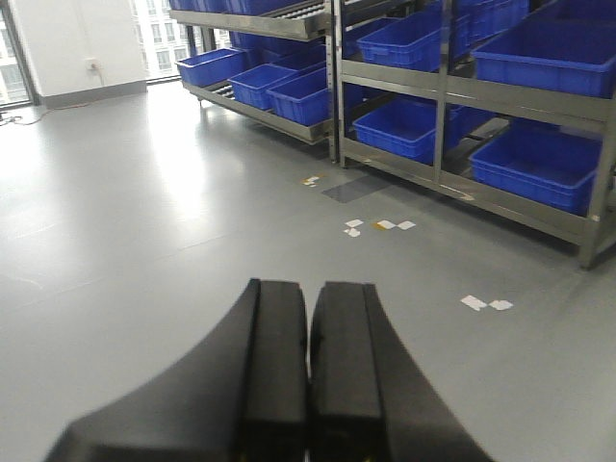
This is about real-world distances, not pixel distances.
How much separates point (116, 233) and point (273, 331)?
2117 mm

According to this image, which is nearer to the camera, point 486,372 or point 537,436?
point 537,436

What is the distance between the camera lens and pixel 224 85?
3518 millimetres

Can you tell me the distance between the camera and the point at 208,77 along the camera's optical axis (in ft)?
11.646

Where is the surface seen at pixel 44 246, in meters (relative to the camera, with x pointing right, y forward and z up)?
(-1.055, 2.010, -0.153)

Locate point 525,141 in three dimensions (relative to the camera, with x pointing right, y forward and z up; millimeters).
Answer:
(925, 1939, 277)

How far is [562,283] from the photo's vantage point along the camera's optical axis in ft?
5.016

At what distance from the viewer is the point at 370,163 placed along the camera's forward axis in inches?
90.72

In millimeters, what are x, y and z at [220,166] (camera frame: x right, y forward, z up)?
(-426, 2674, 244)

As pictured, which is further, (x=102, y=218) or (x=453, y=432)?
(x=102, y=218)

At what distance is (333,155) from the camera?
101.13 inches

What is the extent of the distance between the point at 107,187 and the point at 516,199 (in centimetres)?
197.7

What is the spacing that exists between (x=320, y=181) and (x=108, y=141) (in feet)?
5.489

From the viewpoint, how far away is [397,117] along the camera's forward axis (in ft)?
7.993

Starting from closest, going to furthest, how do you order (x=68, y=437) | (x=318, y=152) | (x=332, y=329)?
(x=68, y=437)
(x=332, y=329)
(x=318, y=152)

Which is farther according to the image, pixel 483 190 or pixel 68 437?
pixel 483 190

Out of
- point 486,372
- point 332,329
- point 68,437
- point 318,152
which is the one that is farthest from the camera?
point 318,152

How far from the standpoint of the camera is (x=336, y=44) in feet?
7.360

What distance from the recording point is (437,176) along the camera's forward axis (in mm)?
1980

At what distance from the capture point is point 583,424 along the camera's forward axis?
1076mm

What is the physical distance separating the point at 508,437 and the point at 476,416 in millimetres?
78

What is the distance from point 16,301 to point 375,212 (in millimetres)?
1407

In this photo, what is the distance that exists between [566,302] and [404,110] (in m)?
1.262
